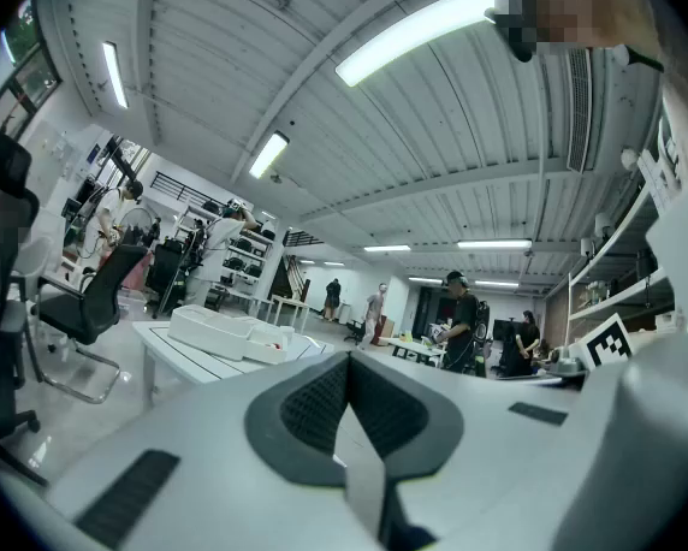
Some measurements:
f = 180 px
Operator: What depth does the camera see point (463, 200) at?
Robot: Measured from the camera, point (463, 200) is 7.4 feet away.
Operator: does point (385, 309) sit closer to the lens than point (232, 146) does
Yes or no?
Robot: no
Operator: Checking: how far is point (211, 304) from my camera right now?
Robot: The distance between the lens and point (211, 304) is 8.7 feet.
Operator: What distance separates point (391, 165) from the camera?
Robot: Measured from the camera, point (391, 165) is 6.9 feet away.
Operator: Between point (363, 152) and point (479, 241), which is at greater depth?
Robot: From the camera's viewpoint, the farther of point (363, 152) and point (479, 241) is point (479, 241).
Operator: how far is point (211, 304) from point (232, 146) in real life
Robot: Between point (232, 146) and point (211, 304), the distance is 8.8 feet.
